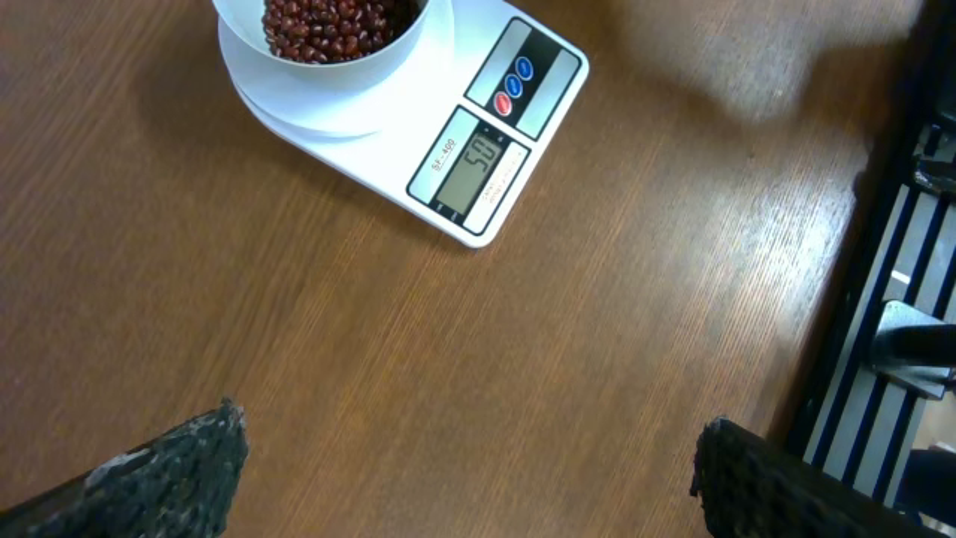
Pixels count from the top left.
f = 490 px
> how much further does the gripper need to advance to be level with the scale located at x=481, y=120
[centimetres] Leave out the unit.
25.0
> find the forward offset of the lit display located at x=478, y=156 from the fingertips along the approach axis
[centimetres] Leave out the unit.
23.8
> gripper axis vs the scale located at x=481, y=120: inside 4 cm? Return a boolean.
true
